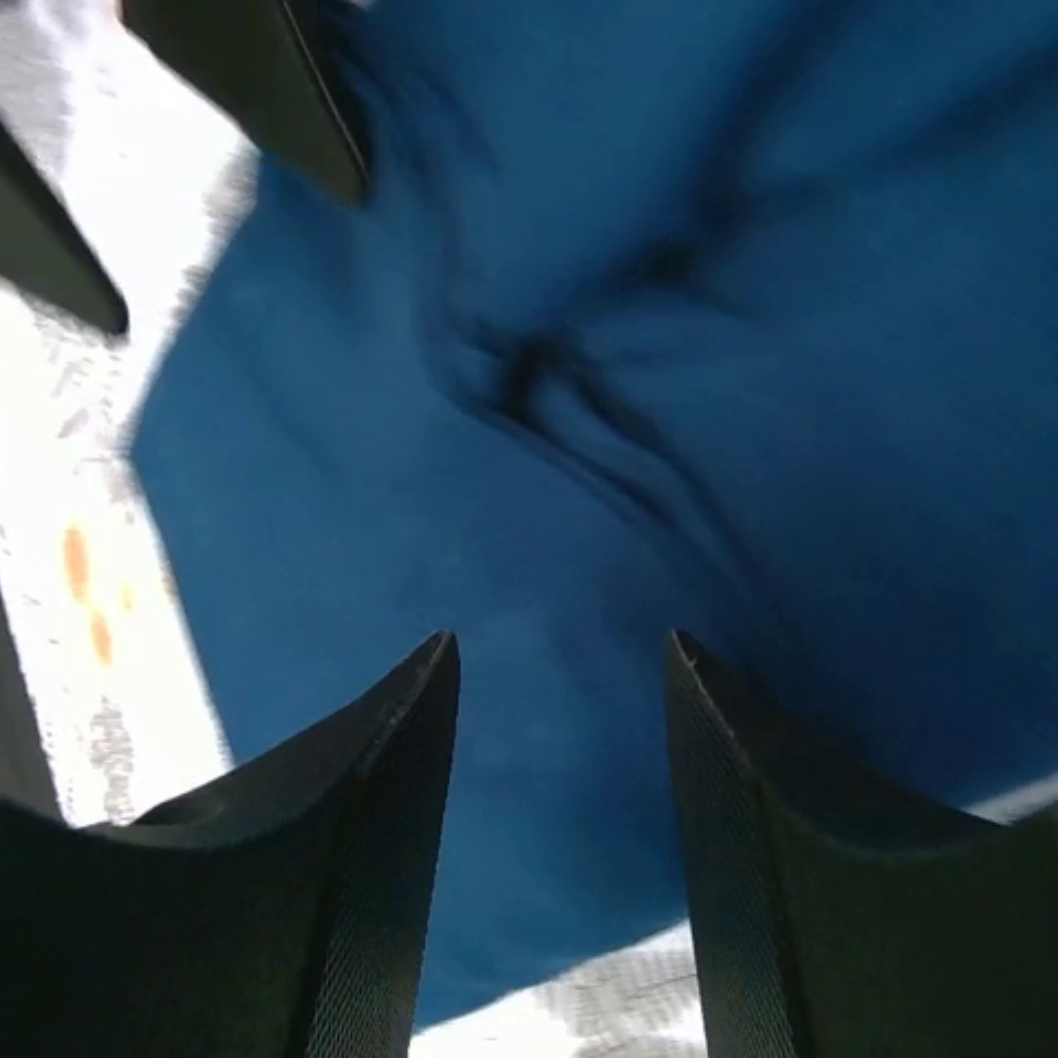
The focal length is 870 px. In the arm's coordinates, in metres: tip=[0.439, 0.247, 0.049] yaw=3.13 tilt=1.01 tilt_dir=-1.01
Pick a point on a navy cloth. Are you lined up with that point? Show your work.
Navy cloth: pixel (818, 336)
Going straight down, the gripper lands at: (638, 631)
Error right in the picture ≈ 0.035 m
Error up in the picture ≈ 0.052 m
Picture right, in the arm's axes = (cos(yaw), sin(yaw)) = (cos(3.13), sin(3.13)) = (-1.000, 0.012)
Picture up, in the arm's axes = (-sin(yaw), cos(yaw)) = (-0.012, -1.000)
Move = error right × picture right + error up × picture up = 0.035 × (-1.000, 0.012) + 0.052 × (-0.012, -1.000) = (-0.036, -0.052) m
New position = tip + move = (0.439, 0.247) + (-0.036, -0.052) = (0.403, 0.195) m
Distance to move = √((-0.036)² + (-0.052)²) = 0.063 m
Lined up (within 0.02 m)? 0.063 ≥ 0.02, so no
